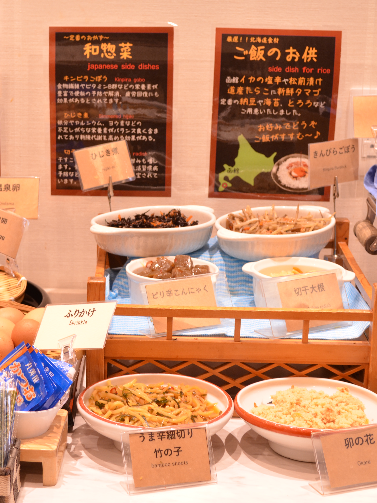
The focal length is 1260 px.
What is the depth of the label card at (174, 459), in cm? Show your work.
Edge pixels: (123, 462), (212, 451)
Real size ~ 8.9 cm
Size in pixels = sqrt((212 - 123)**2 + (462 - 451)**2) = 90 px
Distance = focal length * real size / size in pixels = 1260 * 8.9 / 90 = 124.6 cm
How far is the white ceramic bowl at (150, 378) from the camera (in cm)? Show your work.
Edge pixels: (84, 419), (228, 394)
Real size ~ 15.7 cm
Size in pixels = sqrt((228 - 84)**2 + (419 - 394)**2) = 146 px
Distance = focal length * real size / size in pixels = 1260 * 15.7 / 146 = 135.5 cm
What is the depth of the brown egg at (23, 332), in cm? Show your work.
Edge pixels: (11, 332), (37, 332)
Real size ~ 3.0 cm
Size in pixels = 37 - 11 = 26 px
Distance = focal length * real size / size in pixels = 1260 * 3.0 / 26 = 145.4 cm
